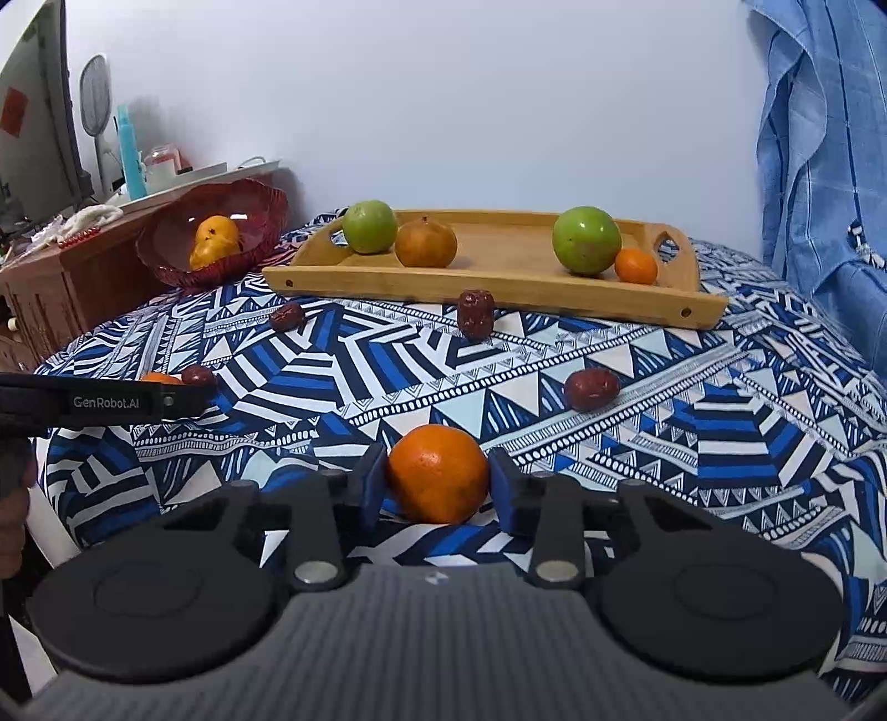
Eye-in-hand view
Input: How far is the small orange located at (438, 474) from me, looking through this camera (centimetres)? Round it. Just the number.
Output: 12
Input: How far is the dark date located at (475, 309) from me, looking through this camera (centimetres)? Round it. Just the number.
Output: 25
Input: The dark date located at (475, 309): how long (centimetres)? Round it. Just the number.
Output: 3
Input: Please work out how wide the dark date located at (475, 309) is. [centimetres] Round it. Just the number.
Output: 2
